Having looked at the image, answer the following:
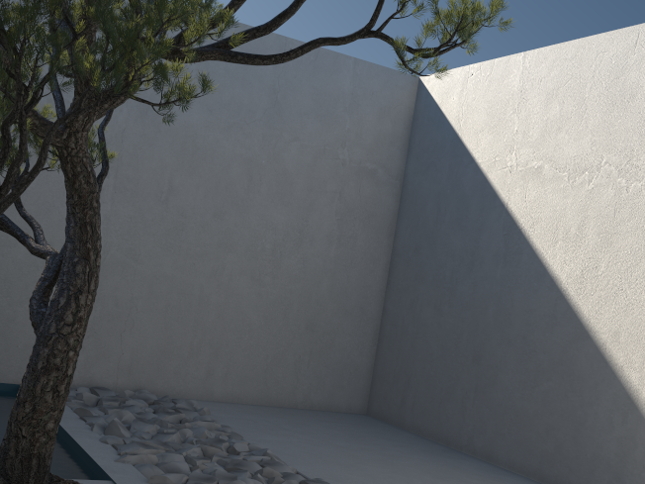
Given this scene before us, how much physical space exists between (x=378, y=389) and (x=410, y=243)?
1.17m

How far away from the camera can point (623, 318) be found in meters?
4.90

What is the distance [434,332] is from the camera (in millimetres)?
6387

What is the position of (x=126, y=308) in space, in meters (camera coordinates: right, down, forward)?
(-1.37, 0.46, 6.04)

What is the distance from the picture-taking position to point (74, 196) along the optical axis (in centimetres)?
303

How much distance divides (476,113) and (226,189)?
1899 millimetres

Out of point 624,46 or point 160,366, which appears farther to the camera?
point 160,366

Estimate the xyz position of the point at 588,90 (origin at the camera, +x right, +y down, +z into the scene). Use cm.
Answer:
(163, -93, 545)

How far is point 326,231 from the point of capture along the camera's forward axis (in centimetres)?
678

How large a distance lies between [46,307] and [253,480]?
144 cm

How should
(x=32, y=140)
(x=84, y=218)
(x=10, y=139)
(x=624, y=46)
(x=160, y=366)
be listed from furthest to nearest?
(x=160, y=366) → (x=624, y=46) → (x=32, y=140) → (x=84, y=218) → (x=10, y=139)

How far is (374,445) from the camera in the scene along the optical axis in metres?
5.58

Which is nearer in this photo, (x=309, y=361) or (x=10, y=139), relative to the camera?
(x=10, y=139)

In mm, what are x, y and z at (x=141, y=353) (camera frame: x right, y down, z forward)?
(-1268, 785, 6101)

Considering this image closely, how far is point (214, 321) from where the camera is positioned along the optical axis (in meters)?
6.35

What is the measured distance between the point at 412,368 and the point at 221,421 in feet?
5.45

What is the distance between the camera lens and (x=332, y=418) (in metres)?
6.49

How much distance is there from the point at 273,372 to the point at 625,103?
3.14 meters

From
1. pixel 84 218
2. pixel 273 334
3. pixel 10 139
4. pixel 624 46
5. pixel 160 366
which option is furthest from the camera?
pixel 273 334

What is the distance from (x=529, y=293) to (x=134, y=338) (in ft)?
8.86

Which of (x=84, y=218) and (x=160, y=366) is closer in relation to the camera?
(x=84, y=218)

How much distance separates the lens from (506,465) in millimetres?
5507

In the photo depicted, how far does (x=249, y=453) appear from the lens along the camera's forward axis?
461 cm
